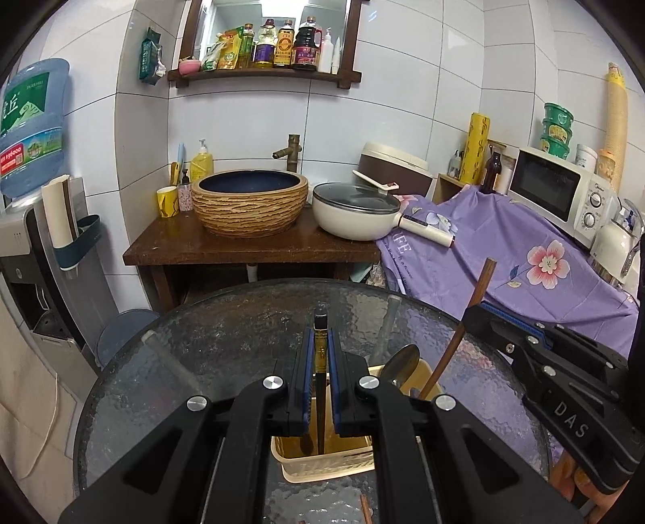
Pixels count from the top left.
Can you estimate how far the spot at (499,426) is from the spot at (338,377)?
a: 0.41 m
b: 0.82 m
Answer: a: 0.41 m
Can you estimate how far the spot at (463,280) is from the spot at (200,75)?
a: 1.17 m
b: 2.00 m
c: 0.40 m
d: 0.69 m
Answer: a: 1.17 m
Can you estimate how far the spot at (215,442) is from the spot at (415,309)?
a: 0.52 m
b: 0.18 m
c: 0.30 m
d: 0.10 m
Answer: a: 0.52 m
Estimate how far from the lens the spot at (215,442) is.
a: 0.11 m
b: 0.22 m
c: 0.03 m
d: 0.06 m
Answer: d: 0.06 m
